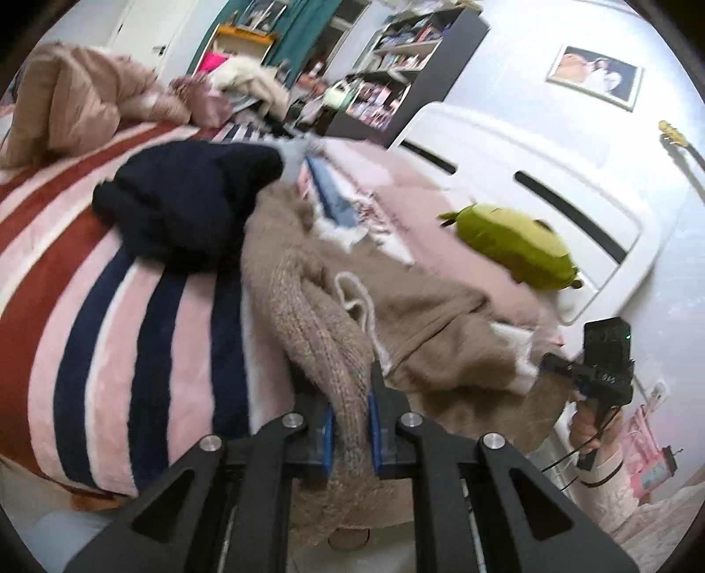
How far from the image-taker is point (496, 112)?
101.3cm

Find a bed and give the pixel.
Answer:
[102, 309]

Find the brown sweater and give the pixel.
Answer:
(423, 318)

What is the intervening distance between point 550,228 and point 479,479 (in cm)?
73.6

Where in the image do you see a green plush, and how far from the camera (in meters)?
[516,247], 0.554 meters

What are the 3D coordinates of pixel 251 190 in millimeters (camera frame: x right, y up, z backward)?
(-125, 134, -302)

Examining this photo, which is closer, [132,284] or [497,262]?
[132,284]

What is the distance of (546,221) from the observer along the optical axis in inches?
27.67

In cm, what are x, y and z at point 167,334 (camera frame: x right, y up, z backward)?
(-16.2, -3.2, -19.5)

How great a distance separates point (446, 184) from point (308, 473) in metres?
1.245

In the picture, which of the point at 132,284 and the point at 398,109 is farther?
the point at 398,109

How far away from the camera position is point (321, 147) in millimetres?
1154

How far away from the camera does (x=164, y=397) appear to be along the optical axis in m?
0.155

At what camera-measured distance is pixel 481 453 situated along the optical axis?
2.38 inches

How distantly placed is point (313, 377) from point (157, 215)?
278mm

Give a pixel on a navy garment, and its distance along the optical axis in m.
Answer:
(185, 203), 0.232 m

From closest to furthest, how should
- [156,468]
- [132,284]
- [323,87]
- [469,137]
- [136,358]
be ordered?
1. [156,468]
2. [136,358]
3. [132,284]
4. [469,137]
5. [323,87]

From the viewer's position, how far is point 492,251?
603 millimetres

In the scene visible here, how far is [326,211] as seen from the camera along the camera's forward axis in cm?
61.4

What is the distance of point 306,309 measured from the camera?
0.349 ft

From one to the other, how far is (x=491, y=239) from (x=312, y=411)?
25.79 inches
